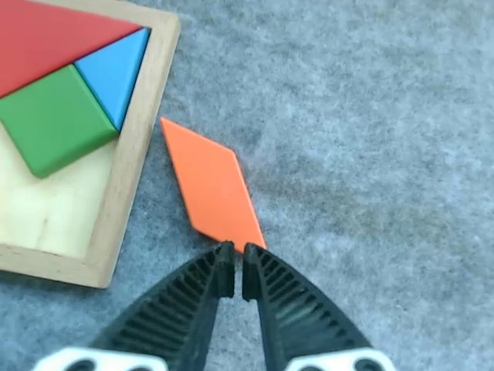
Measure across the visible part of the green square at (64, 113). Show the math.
Real span ≈ 3.5 cm
Endpoints: (14, 143), (93, 97)
Apparent span = √((93 − 14)² + (143 − 97)²) = 91 px
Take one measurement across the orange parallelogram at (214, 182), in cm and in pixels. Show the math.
Real span ≈ 2.5 cm
Endpoints: (182, 193), (241, 173)
Apparent span = √((241 − 182)² + (193 − 173)²) = 62 px
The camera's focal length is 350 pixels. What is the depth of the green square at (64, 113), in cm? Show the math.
Depth = focal length × real span ÷ apparent span = 350 × 3.5 ÷ 91 = 13.5 cm
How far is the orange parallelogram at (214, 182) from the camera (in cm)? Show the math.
Depth = focal length × real span ÷ apparent span = 350 × 2.5 ÷ 62 = 14.1 cm
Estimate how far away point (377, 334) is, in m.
0.14
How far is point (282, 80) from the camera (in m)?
0.16
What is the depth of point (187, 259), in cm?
14.2
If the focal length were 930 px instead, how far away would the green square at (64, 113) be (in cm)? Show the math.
Depth = focal length × real span ÷ apparent span = 930 × 3.5 ÷ 91 = 35.8 cm
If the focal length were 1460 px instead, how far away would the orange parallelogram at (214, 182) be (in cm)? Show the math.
Depth = focal length × real span ÷ apparent span = 1460 × 2.5 ÷ 62 = 58.9 cm
